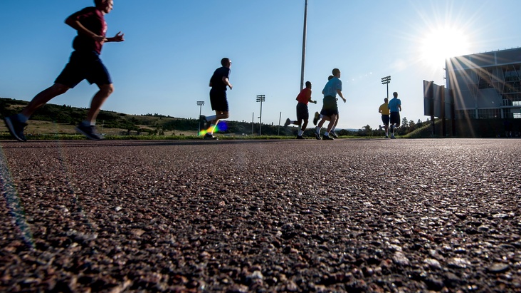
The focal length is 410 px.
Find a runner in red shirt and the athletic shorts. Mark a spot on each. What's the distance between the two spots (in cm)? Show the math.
Runner in red shirt: pixel (77, 69), depth ≈ 481.6 cm
Athletic shorts: pixel (84, 70), depth ≈ 485.7 cm
Gap in the image plane ≈ 5.2 cm
Depth gap = 485.7 - 481.6 = 4.1 cm
Straight-line distance = sqrt(gap in the image plane^2 + depth gap^2) = sqrt(5.2^2 + 4.1^2) = 6.6 cm
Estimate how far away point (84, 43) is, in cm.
486.4
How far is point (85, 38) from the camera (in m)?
4.864
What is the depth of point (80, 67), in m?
4.831
